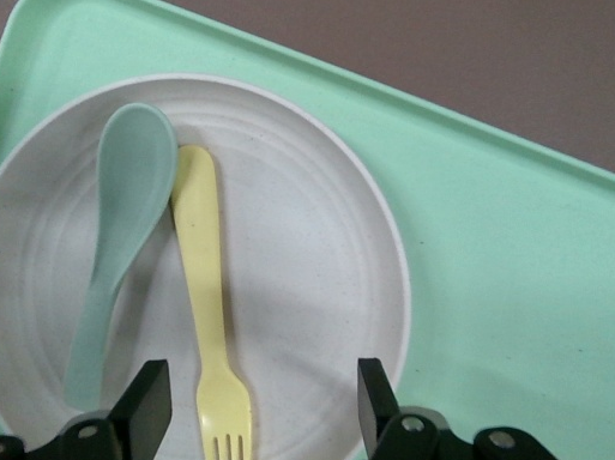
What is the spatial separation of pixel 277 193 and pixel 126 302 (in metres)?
0.089

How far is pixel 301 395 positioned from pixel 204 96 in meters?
0.145

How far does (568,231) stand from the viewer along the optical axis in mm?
213

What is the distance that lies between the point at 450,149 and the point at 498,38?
0.182ft

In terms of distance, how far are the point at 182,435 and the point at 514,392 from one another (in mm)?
158

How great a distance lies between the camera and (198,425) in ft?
0.737

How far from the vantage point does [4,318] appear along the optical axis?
21.1 centimetres

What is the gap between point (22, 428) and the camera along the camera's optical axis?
0.209 m

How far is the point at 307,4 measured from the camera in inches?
8.47

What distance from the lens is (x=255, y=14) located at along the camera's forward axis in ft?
0.710

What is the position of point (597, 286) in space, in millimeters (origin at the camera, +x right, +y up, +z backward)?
(131, -26, -213)

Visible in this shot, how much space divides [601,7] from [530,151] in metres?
0.074

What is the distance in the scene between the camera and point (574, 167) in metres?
0.206

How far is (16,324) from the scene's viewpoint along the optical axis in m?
0.214

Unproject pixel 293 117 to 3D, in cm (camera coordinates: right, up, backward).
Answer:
(-0.6, 4.8, -19.6)

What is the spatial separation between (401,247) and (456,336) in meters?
0.058

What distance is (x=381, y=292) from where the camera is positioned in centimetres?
21.0

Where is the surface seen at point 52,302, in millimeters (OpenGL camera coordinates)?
(-122, -35, -219)
